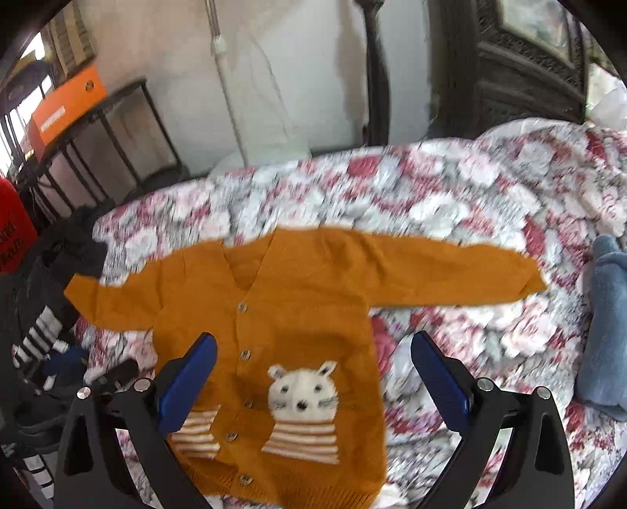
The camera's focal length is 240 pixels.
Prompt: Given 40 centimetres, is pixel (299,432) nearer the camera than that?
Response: Yes

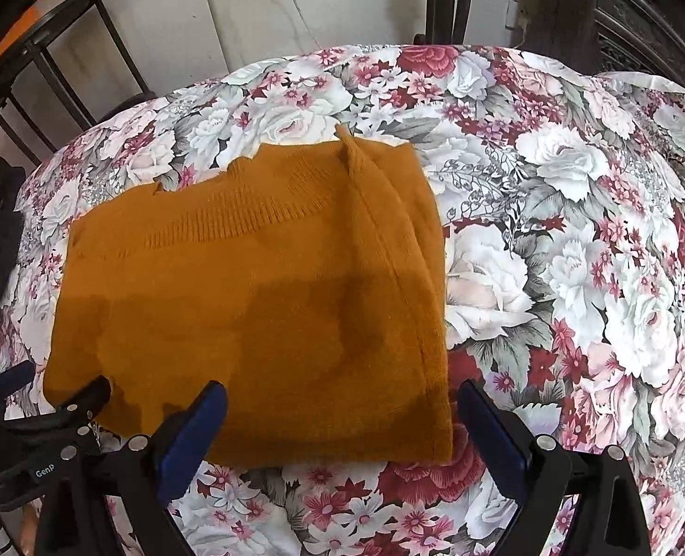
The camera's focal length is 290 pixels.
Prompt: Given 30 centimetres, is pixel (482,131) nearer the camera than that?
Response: Yes

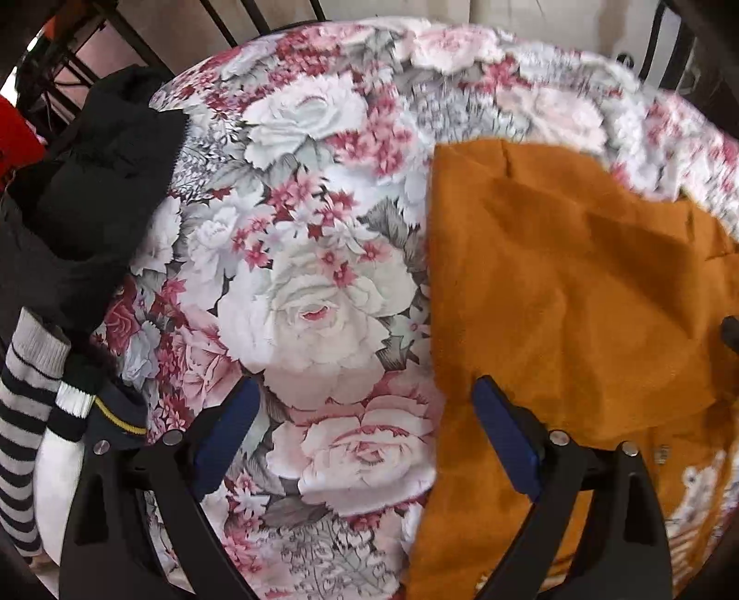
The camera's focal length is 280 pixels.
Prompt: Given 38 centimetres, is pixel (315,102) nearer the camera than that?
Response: Yes

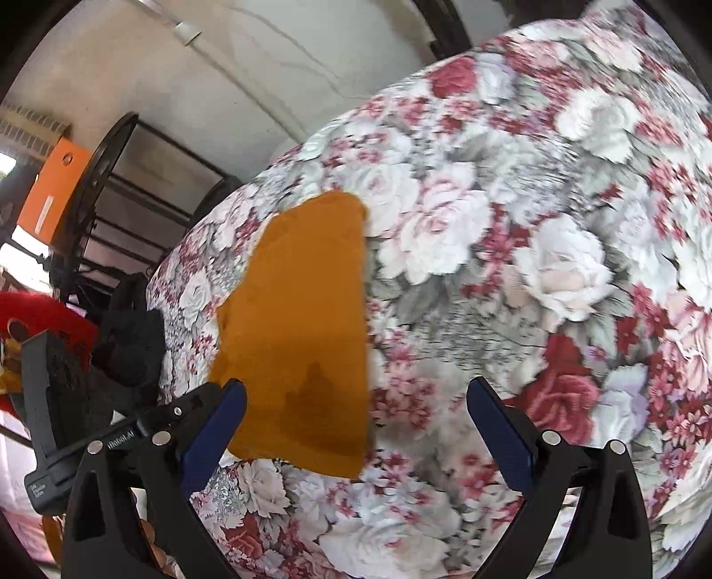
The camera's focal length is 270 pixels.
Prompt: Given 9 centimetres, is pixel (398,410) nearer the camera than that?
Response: No

